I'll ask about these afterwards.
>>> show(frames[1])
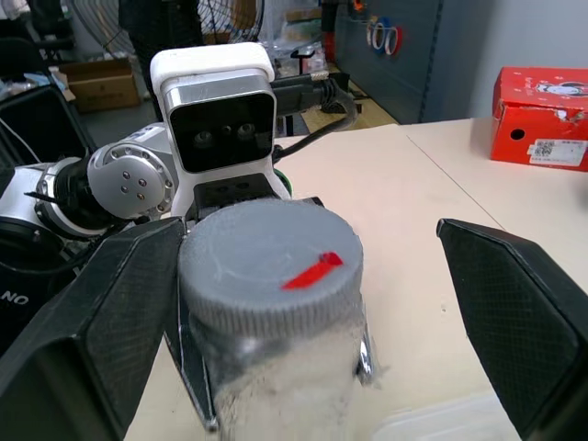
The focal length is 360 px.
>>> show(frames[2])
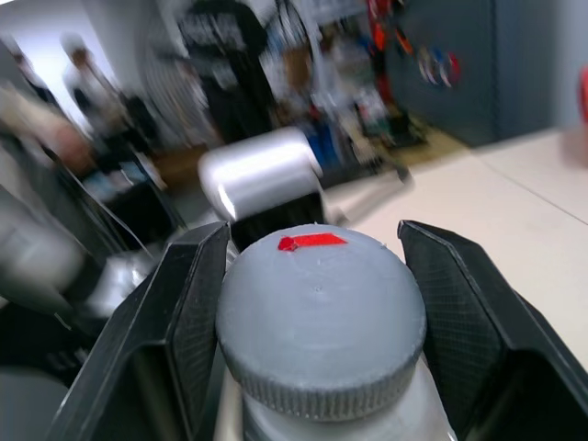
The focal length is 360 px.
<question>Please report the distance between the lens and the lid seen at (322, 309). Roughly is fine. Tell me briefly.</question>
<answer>The camera is 7 cm from the lid seen at (322, 309).</answer>
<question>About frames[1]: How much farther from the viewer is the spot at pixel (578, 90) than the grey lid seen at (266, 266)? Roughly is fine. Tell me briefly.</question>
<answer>Estimated 47 cm.</answer>
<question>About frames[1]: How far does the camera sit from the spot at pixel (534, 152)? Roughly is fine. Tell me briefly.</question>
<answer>Estimated at 53 cm.</answer>
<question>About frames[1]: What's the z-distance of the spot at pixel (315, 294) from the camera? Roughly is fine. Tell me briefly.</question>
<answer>The spot at pixel (315, 294) sits about 7 cm away.</answer>
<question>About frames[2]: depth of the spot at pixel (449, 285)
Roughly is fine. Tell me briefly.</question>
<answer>Approximately 7 cm.</answer>
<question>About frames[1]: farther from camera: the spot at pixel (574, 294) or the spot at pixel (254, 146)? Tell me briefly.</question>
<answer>The spot at pixel (254, 146) is more distant.</answer>
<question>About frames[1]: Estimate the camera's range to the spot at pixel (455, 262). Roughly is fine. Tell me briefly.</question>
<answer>Roughly 9 cm from the viewpoint.</answer>
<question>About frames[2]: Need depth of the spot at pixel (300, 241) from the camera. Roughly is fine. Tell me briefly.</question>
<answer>Looks like 9 cm.</answer>
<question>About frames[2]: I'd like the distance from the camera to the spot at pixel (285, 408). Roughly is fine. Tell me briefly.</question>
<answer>Maybe 7 cm.</answer>
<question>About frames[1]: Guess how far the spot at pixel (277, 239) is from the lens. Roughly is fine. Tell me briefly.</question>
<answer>9 cm from the camera.</answer>
